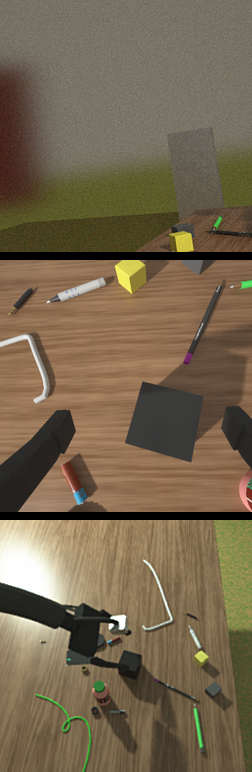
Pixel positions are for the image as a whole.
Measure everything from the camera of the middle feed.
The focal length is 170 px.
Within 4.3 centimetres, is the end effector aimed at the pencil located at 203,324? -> no
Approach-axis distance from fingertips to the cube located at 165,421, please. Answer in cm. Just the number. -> 2.3
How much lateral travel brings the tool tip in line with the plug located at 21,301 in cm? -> left by 18.8
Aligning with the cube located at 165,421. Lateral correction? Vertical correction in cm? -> right by 1.6, down by 2.1
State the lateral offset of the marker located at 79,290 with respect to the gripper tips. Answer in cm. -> left by 9.9
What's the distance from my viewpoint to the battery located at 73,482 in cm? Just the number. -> 18.1
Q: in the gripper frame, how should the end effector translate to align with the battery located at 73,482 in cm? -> left by 7.8, down by 10.1
